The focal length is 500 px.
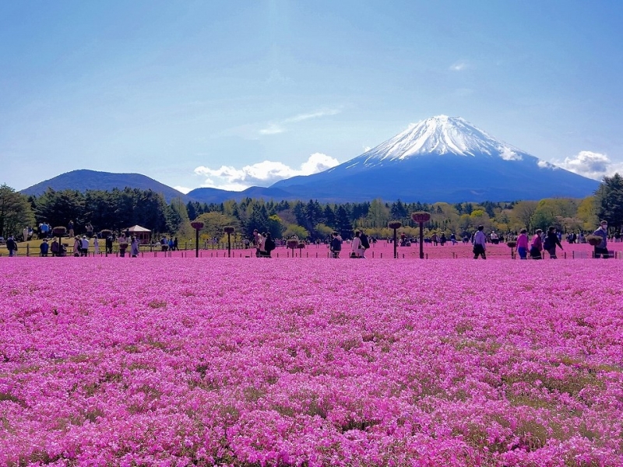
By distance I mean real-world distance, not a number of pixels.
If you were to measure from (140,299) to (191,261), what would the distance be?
509 inches

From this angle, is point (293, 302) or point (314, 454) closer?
point (314, 454)

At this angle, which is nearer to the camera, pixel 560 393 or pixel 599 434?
pixel 599 434

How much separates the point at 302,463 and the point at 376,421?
3.76 ft

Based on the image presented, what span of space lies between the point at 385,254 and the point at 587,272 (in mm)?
32584

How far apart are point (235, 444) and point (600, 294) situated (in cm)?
1126

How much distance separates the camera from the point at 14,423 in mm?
5297

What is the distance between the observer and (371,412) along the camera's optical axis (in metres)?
5.40

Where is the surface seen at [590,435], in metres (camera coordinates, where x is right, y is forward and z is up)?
(2.70, 4.86, -1.95)

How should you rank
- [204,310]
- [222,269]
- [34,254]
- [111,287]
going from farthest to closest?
[34,254]
[222,269]
[111,287]
[204,310]

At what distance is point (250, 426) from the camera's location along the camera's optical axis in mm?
5012

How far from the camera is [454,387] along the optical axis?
6.38 m

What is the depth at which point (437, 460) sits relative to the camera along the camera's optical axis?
4305mm

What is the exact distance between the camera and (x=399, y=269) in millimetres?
19297

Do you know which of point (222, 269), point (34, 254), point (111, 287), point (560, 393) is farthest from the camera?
point (34, 254)

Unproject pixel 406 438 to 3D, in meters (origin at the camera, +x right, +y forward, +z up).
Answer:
(0.90, 4.75, -1.94)

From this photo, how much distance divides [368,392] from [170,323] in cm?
540

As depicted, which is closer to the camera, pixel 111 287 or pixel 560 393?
pixel 560 393

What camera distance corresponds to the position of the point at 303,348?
27.5 feet

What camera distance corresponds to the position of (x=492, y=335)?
9359 mm

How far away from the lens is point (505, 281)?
15305 mm

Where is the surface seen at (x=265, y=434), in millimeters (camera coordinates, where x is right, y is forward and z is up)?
(-433, 4773, -1913)

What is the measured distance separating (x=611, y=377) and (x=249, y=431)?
16.3 feet
